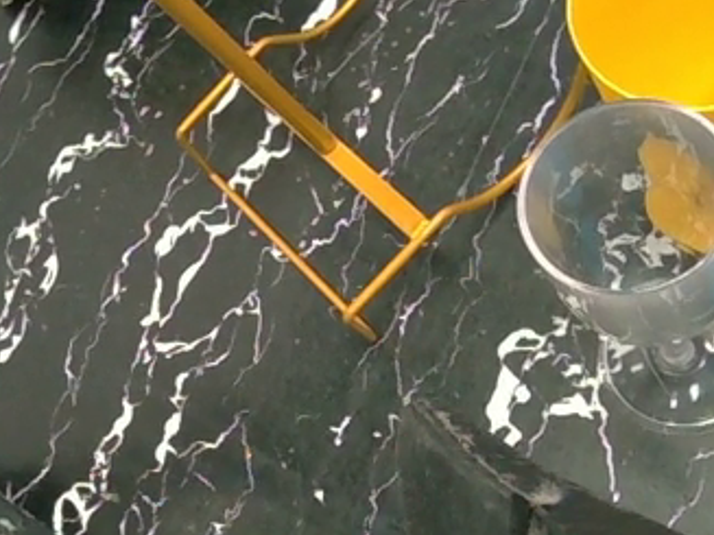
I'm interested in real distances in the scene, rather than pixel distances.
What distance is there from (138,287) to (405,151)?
176 millimetres

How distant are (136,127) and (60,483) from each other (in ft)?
0.74

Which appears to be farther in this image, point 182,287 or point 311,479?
point 182,287

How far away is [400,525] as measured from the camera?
46.4 centimetres

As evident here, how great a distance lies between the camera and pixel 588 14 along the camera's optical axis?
0.33m

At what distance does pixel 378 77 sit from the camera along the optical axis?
1.762 ft

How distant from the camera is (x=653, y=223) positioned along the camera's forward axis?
302 millimetres

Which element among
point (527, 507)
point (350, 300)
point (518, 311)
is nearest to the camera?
point (527, 507)

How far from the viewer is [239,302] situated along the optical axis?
53.0 cm

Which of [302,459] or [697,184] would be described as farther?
[302,459]

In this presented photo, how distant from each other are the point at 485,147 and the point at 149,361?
22.2cm

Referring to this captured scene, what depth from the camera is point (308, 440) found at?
1.615 feet

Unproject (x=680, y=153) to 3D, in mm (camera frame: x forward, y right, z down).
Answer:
(271, 85, -30)

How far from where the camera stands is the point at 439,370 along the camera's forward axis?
479 millimetres

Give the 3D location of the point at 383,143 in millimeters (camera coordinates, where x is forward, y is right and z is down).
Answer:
(525, 12, -67)

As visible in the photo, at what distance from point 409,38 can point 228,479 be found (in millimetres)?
261

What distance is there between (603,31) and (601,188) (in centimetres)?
8.5

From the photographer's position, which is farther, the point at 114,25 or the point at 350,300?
the point at 114,25

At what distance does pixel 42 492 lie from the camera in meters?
0.54

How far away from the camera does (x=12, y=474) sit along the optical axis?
555 millimetres

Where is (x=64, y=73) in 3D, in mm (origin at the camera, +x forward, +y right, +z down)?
(628, -199, -133)

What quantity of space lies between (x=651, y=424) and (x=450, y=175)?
0.518 feet

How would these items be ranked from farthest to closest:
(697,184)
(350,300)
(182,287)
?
(182,287), (350,300), (697,184)
